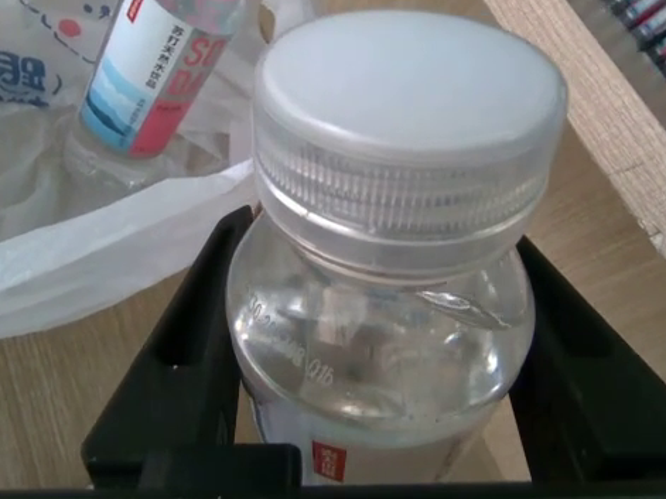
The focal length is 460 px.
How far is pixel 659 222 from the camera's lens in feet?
0.477

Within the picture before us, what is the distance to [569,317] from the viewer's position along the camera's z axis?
8.8 centimetres

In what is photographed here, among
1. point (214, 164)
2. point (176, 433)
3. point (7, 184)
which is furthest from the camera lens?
point (214, 164)

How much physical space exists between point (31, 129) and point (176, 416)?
1.050 feet

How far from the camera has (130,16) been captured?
223 millimetres

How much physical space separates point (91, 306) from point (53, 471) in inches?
3.23

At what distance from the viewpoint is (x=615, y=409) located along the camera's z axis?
2.81 inches

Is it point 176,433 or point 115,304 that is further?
point 115,304

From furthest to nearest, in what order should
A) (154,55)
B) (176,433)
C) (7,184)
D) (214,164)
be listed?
1. (214,164)
2. (7,184)
3. (154,55)
4. (176,433)

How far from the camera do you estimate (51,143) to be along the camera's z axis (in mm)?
313

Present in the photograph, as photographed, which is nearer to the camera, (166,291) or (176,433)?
(176,433)

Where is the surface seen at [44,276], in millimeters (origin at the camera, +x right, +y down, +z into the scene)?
(-137, 13, 212)

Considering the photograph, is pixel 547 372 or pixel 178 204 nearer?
pixel 547 372

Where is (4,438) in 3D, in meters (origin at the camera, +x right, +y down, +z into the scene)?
(-0.153, 0.088, 0.208)

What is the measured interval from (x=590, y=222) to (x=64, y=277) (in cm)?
33.6

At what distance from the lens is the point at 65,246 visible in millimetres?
214

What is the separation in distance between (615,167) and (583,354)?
0.317 feet

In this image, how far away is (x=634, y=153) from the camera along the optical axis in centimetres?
14.9

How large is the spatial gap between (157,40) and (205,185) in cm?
7.8

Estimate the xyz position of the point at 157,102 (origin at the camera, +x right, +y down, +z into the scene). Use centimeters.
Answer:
(-10.0, -8.3, 25.6)

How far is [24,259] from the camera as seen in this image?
0.677 feet

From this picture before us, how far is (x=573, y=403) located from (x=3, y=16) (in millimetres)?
372

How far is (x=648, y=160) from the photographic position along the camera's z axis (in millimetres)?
147
